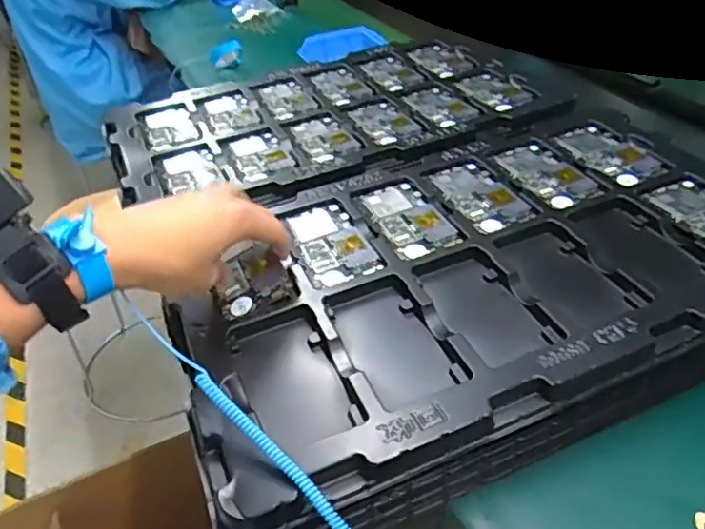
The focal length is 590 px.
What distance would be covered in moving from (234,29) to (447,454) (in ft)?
3.816

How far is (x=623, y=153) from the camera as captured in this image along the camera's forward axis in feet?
2.103

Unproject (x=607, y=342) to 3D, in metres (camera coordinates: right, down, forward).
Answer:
(0.188, 0.057, 0.435)

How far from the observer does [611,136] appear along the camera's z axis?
0.671m

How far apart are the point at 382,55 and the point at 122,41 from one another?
1.095m

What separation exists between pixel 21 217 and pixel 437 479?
0.331 metres

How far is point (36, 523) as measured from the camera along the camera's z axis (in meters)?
0.766

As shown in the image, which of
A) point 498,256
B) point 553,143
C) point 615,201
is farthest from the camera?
point 553,143

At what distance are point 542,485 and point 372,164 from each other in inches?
14.93

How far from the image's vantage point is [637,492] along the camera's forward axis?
1.380 ft

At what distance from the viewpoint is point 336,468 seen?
1.262 ft

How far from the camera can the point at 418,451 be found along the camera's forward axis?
1.270 feet

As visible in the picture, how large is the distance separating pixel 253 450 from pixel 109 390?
124.4 centimetres

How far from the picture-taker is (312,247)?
559mm

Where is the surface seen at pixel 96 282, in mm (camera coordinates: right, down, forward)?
(-165, 11, 382)

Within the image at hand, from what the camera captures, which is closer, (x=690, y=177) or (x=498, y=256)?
(x=498, y=256)

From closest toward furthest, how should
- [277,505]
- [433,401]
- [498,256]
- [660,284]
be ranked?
[277,505], [433,401], [660,284], [498,256]

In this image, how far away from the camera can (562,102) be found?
0.720m

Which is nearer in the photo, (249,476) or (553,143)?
(249,476)

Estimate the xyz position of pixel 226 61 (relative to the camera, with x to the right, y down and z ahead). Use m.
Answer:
(-0.243, -0.392, 1.139)

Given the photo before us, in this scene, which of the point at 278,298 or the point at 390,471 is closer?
the point at 390,471

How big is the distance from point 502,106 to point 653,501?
1.630ft

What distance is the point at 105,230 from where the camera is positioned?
1.301 feet
